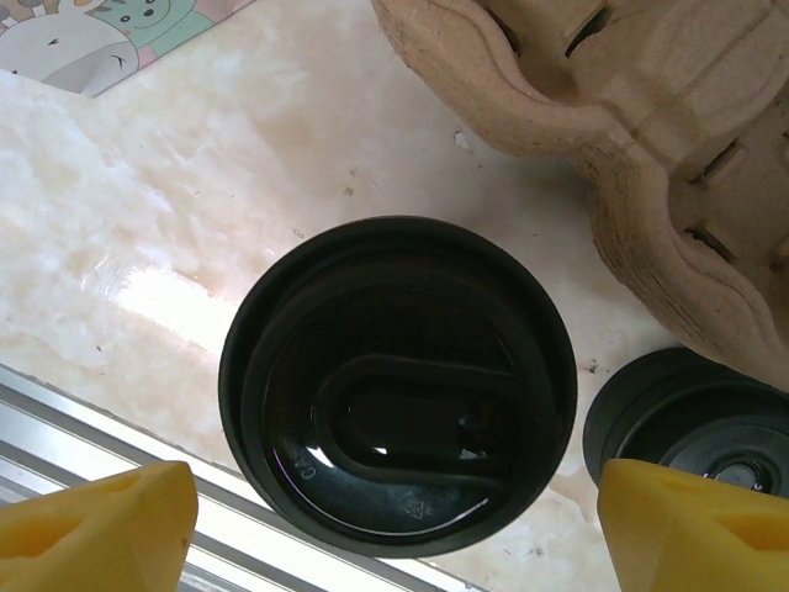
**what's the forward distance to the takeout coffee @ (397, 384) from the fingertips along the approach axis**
0.8 in

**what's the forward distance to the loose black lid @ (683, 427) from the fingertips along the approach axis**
3.0 in

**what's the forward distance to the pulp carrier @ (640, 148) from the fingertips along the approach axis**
2.8 in

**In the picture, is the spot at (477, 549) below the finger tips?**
yes

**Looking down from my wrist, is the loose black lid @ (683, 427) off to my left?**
no

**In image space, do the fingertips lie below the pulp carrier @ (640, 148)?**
yes

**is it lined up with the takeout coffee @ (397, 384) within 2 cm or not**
yes

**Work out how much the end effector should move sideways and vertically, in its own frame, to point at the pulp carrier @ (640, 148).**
right 2.7 in / up 2.1 in

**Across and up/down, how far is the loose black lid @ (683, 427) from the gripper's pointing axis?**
right 4.4 in / down 2.1 in

